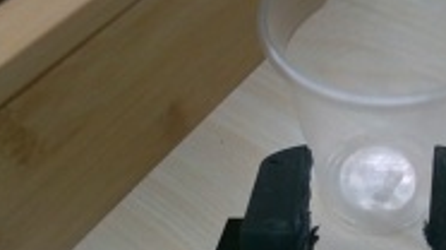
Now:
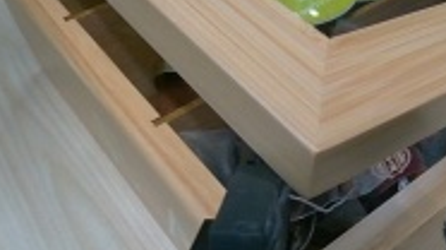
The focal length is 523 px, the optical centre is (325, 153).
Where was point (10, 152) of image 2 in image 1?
out of view
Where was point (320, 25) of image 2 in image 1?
out of view
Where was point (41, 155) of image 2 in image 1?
out of view
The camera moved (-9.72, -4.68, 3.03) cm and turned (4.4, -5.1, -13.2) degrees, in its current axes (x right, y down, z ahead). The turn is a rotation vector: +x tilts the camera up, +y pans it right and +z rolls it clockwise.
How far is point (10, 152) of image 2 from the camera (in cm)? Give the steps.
Match in image 1: out of view, so can't triangulate
Depth by eye: about 25.2 cm
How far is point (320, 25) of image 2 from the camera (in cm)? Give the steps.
Match in image 1: out of view, so can't triangulate
Depth by eye: about 18.6 cm
